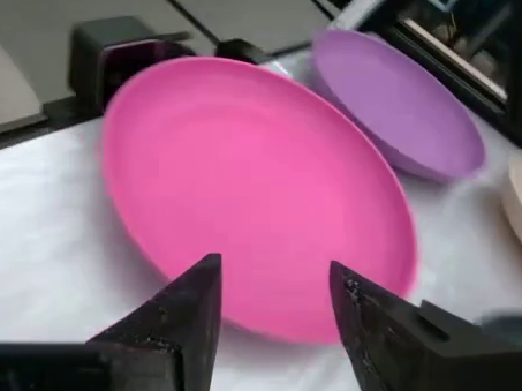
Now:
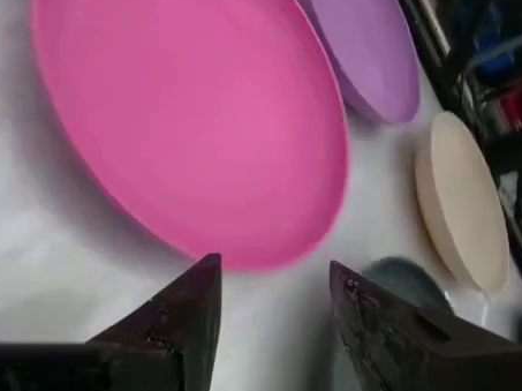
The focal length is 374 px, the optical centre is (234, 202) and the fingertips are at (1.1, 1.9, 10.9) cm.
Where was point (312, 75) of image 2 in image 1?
[353, 150]
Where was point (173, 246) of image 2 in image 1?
[251, 330]
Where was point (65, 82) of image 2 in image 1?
[133, 203]
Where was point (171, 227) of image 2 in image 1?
[241, 310]
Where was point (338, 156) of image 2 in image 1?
[399, 212]
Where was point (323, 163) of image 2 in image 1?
[387, 226]
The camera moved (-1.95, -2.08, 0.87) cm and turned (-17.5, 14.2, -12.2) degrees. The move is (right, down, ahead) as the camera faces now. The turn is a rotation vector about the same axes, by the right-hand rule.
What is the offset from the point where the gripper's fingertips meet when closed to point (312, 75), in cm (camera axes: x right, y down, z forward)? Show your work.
Match in image 1: (353, 150)
Lens distortion: small
With the camera's turn undone = (353, 150) rotated by (17.5, -14.2, 12.2) degrees = (283, 49)
Shift in x = 283 - 312 = -29 px
Pixels from centre = 283 - 234 = 49 px
Depth = (focal length * move right - pixels from centre * move ahead) / shift = (374 * (-1.95) - 49 * 0.87) / (-29) = (-729.3 - 42.63) / (-29) = -771.93 / (-29) = 26.6 cm
Right of the camera = (x - centre x) * depth / focal length = (312 - 234) * 26.6 / 374 = 5.5 cm
Down from the camera = (y - centre y) * depth / focal length = (75 - 202) * 26.6 / 374 = -9.0 cm
Offset = (right, down, depth) - fingertips = (5.5, -9.0, 26.6) - (1.1, 1.9, 10.9) = (4.4, -10.9, 15.7) cm
Would the fingertips close on that exact spot? no
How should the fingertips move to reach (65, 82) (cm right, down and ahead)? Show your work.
Match in image 1: (133, 203)
Lens distortion: small
With the camera's turn undone = (133, 203) rotated by (17.5, -14.2, 12.2) degrees = (30, 42)
Shift in y = 42 - 82 = -40 px
Pixels from centre = 42 - 202 = -160 px
Depth = (focal length * move down - pixels from centre * move ahead) / shift = (374 * (-2.08) - (-160) * 0.87) / (-40) = (-777.92 - (-139.2)) / (-40) = -638.72 / (-40) = 16.0 cm
Right of the camera = (x - centre x) * depth / focal length = (65 - 234) * 16.0 / 374 = -7.2 cm
Down from the camera = (y - centre y) * depth / focal length = (82 - 202) * 16.0 / 374 = -5.1 cm
Offset = (right, down, depth) - fingertips = (-7.2, -5.1, 16.0) - (1.1, 1.9, 10.9) = (-8.3, -7.0, 5.1) cm
Would the fingertips close on that exact spot? no
